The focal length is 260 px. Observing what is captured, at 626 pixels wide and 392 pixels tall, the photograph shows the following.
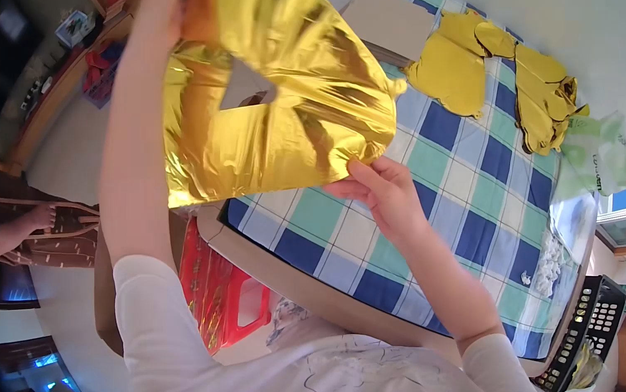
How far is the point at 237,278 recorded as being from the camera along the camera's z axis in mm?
733

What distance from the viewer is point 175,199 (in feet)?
1.024

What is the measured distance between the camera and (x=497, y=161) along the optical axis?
1.397 ft

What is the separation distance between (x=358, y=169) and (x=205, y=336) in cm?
57.6

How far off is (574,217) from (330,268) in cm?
62.8

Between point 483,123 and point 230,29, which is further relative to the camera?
point 483,123

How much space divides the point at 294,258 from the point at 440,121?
0.375m

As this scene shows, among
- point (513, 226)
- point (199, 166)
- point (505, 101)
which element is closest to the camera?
point (199, 166)

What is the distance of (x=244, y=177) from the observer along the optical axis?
0.291m

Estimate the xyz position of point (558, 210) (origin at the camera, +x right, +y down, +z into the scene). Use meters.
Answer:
(0.554, 0.040, 0.379)

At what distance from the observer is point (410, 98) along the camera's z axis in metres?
0.452

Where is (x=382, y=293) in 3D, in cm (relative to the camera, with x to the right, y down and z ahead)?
(11.2, 16.3, 39.1)

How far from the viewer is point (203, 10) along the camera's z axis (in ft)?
0.679

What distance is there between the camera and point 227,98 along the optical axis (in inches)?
10.10

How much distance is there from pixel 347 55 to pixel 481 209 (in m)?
0.385

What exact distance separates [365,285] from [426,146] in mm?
274

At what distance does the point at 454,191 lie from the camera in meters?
0.421

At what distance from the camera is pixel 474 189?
41.8cm

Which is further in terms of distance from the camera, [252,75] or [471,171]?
[471,171]

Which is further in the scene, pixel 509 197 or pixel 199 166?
pixel 509 197

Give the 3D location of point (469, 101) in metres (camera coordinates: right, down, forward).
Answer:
(0.331, -0.203, 0.445)

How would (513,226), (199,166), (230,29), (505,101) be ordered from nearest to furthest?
1. (230,29)
2. (199,166)
3. (513,226)
4. (505,101)

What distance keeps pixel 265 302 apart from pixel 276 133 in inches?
34.82
